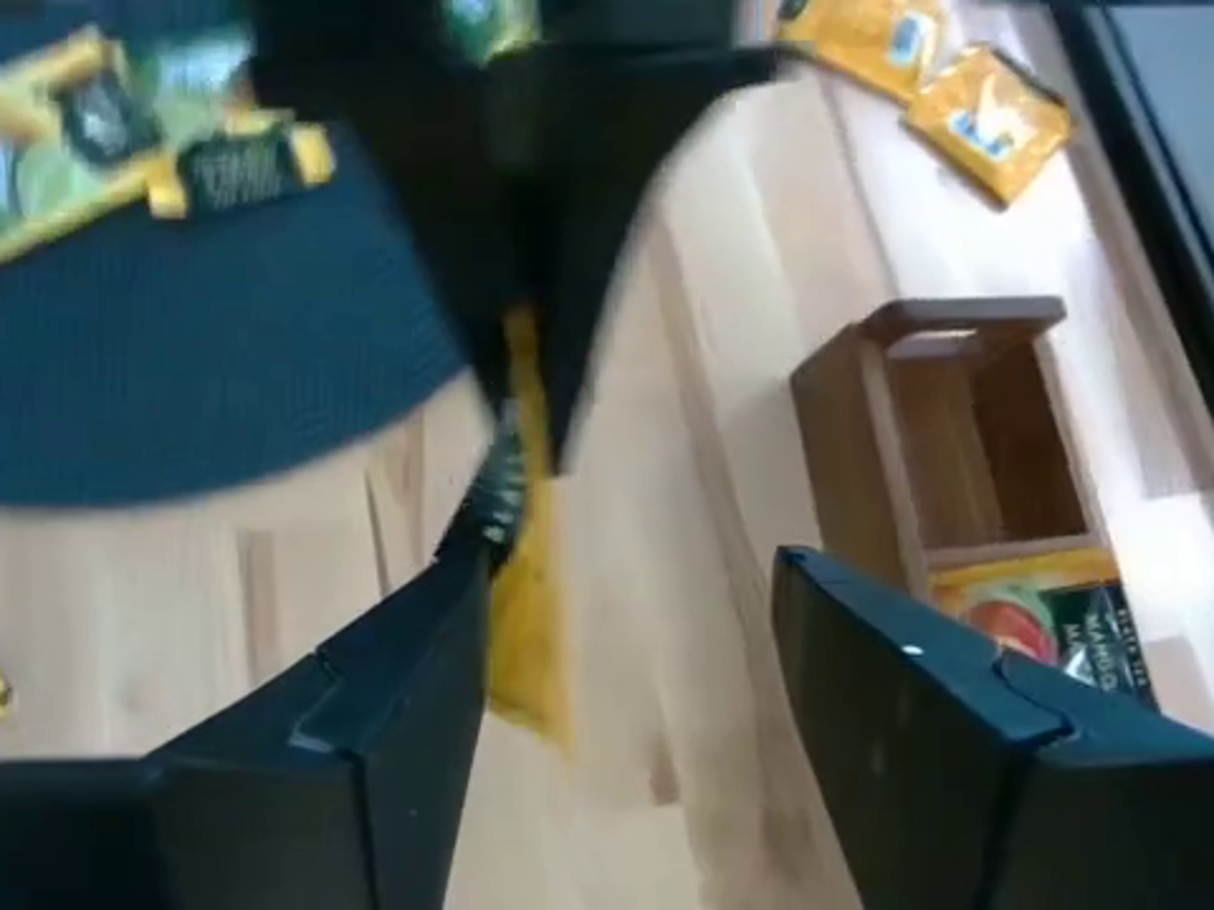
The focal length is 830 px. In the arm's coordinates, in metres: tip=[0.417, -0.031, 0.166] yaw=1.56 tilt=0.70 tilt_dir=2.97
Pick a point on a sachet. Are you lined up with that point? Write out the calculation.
Sachet: at (519, 595)
Where the gripper would land if lowered straight down: (527, 676)
Offset right in the image: about -0.016 m
Offset up in the image: about 0.000 m
Image right, in the arm's axes = (cos(yaw), sin(yaw)) = (cos(1.56), sin(1.56)) = (0.011, 1.000)
Image up, in the arm's axes = (-sin(yaw), cos(yaw)) = (-1.000, 0.011)
Move = offset right * image right + offset up * image up = -0.016 * (0.011, 1.000) + 0.000 * (-1.000, 0.011) = (0.000, -0.016) m
New position = tip + move = (0.417, -0.031) + (0.000, -0.016) = (0.417, -0.047) m
Distance to move = sqrt(0.000^2 + (-0.016)^2) = 0.016 m
Lined up (within 0.02 m)? 0.016 < 0.02, so yes
